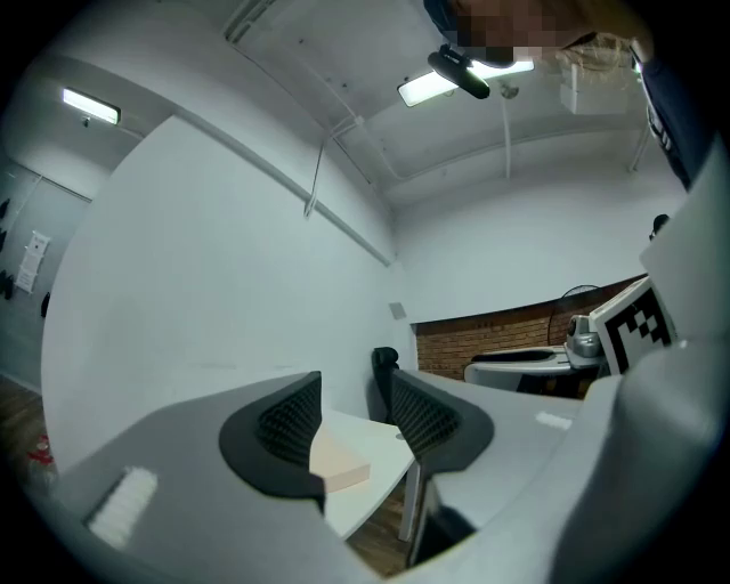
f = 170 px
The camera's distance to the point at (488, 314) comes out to 1.62 metres.
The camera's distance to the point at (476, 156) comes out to 1.59 metres.
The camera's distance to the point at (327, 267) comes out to 1.19 metres.
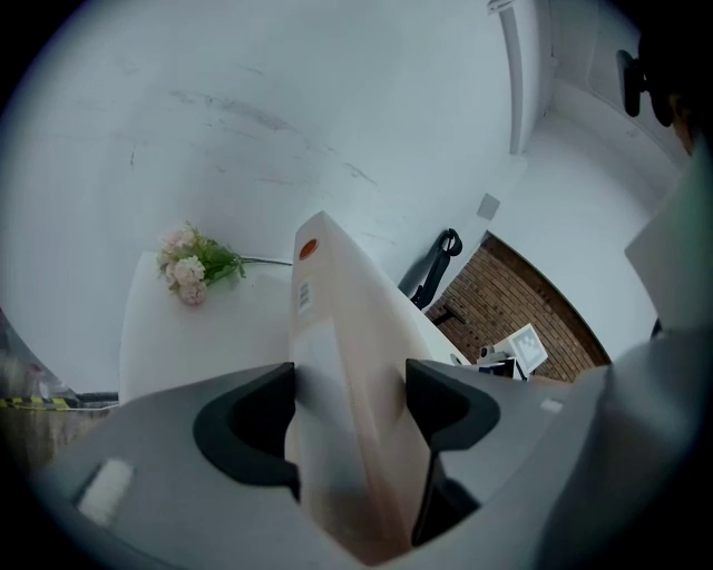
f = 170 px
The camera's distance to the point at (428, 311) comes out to 1.83 metres.
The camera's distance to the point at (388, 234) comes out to 0.68 metres.
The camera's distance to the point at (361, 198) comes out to 0.46 metres.
